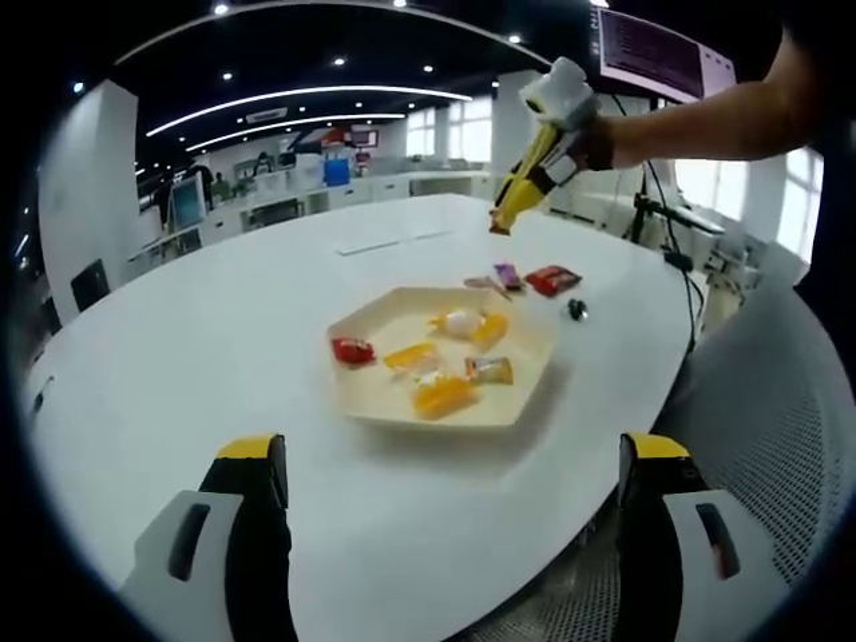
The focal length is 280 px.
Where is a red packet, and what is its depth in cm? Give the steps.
Pixel: (355, 352)
Opposite edges: (333, 352), (375, 352)
Size in the image = 375 - 333 = 42 px
True size ≈ 4.1 cm
Distance from the camera = focal length * true size / size in the image = 280 * 4.1 / 42 = 27.3 cm
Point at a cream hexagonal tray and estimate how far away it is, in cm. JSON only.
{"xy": [388, 316], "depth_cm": 32.5}
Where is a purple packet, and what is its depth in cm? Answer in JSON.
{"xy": [506, 277], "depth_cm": 43.0}
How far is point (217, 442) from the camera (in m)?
0.17
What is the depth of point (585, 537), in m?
0.13
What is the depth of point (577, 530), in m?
0.13
